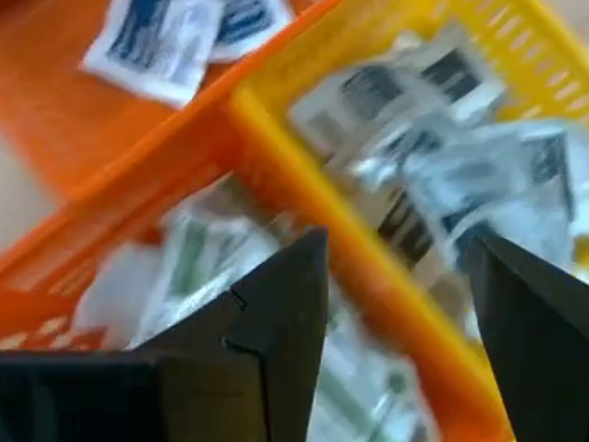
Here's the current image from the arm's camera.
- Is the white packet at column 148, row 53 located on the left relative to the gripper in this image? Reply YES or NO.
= YES
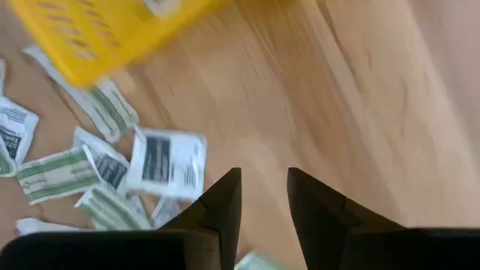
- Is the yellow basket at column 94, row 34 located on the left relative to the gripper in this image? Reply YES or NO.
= YES
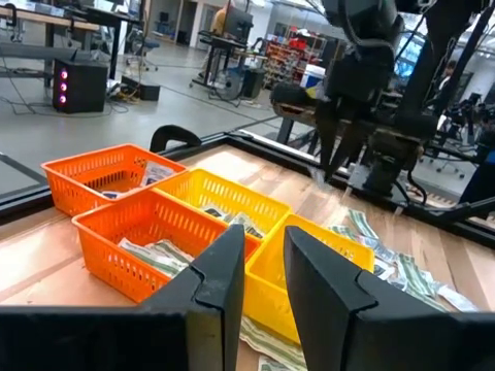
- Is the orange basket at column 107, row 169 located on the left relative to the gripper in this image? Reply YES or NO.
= YES
